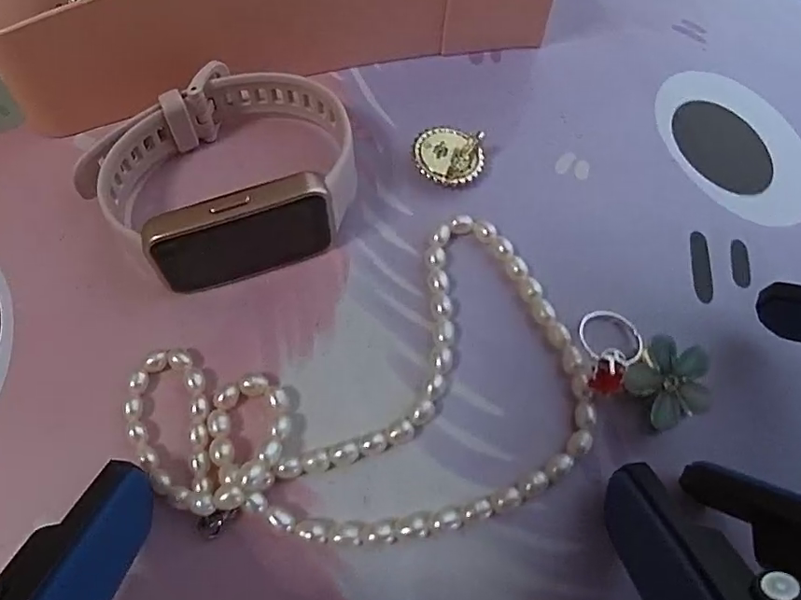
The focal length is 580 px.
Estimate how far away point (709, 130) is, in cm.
16.6
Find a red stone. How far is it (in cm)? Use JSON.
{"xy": [605, 353], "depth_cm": 13.1}
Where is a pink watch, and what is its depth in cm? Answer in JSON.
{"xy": [247, 232], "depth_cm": 12.5}
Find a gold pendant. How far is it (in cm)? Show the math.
Position in the image: (450, 158)
Edges: (413, 157), (484, 157)
Size in the image = 484 - 413 = 71 px
Real size: about 1.9 cm
Distance = focal length * real size / size in the image = 580 * 1.9 / 71 = 15.5 cm
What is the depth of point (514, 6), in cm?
16.2
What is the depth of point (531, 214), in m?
0.15
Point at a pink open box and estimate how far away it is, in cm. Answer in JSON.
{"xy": [255, 18], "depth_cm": 14.5}
